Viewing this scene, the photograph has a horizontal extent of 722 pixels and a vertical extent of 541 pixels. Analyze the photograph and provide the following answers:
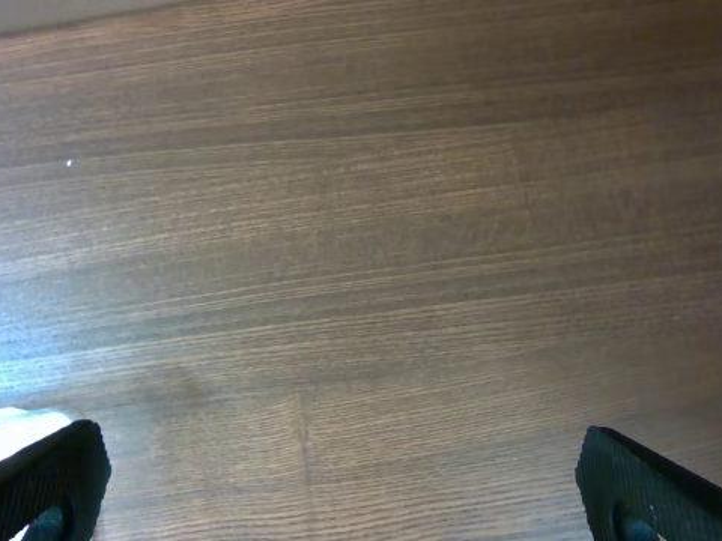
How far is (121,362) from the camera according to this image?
301 mm

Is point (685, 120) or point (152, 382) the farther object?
point (685, 120)

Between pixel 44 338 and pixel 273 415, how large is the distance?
0.154 meters

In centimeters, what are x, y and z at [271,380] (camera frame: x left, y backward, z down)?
(5.6, -30.3, 6.9)

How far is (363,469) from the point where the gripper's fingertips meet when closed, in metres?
0.219

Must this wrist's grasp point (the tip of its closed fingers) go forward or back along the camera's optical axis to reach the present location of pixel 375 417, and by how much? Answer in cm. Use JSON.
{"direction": "forward", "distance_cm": 20.7}

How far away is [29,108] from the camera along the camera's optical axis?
1.077ft

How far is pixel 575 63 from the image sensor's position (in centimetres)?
35.2

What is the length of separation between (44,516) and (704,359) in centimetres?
36.2

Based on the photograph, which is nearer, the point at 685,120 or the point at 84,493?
the point at 84,493

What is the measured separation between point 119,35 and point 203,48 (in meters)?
0.062

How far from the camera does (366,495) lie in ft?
0.963

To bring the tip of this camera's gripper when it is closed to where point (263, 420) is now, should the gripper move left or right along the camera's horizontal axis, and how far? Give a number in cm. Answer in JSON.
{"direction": "left", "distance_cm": 5.6}

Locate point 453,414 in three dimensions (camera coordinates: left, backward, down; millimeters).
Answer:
(-57, -304, 89)

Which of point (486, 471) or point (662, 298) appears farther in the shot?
point (662, 298)

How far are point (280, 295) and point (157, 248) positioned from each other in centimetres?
8.7

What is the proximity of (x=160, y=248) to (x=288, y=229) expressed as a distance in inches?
3.34

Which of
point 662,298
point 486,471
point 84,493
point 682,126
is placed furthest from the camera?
point 682,126

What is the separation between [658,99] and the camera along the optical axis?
349 millimetres

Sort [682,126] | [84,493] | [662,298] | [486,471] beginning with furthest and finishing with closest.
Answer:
1. [682,126]
2. [662,298]
3. [486,471]
4. [84,493]

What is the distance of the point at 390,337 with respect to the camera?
0.311 m

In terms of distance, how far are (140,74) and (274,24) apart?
102 millimetres

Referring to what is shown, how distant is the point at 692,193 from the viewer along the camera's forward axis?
1.106 ft

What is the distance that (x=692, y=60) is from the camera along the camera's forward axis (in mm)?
356

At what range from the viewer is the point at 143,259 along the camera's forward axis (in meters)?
0.313

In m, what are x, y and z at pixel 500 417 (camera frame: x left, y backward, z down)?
(-0.086, -0.305, 0.091)

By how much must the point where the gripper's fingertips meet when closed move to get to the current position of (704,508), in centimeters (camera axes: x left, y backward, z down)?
(-4.9, 3.0, -0.3)
